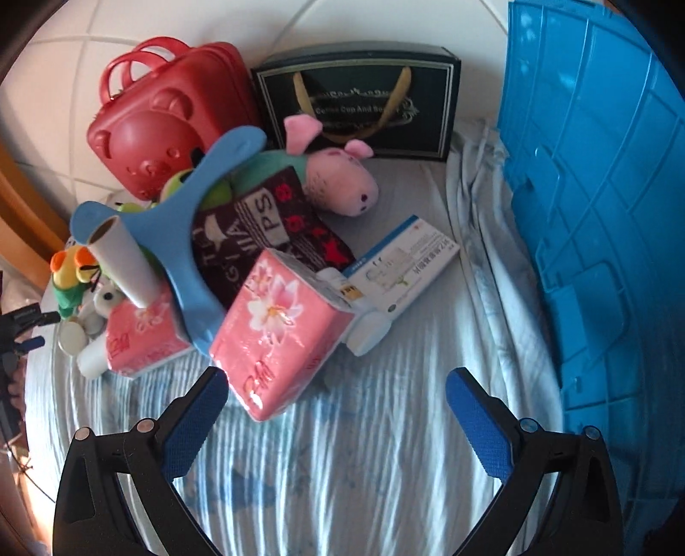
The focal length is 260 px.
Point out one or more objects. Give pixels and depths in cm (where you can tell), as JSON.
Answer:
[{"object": "pale blue striped cloth", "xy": [385, 470], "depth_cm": 16.2}, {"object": "wrinkled pale-blue striped cloth", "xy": [385, 448], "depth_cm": 17.1}, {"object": "white tiled wall", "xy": [179, 21]}]

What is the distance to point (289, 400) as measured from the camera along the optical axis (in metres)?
0.180

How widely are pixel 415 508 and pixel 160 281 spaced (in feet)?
1.039

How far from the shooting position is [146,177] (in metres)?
0.322

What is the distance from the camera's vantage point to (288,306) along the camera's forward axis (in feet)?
0.560

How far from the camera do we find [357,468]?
16.6cm

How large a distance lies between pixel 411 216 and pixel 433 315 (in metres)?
0.110

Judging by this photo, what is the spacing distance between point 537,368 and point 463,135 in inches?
14.66

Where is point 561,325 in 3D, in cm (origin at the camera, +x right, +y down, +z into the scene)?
(19.9, 3.0, 17.1)

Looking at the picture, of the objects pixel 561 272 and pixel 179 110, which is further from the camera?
pixel 179 110

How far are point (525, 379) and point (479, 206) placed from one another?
19.4 centimetres

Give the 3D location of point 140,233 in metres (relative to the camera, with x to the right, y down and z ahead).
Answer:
(-0.195, -0.059, 0.204)

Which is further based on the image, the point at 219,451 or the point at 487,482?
the point at 219,451

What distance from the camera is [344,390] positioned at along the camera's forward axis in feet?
0.655

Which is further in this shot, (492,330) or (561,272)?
(492,330)

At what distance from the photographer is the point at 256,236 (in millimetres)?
232

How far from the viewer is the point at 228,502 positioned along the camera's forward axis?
16.1 cm

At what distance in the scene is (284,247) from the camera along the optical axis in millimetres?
244
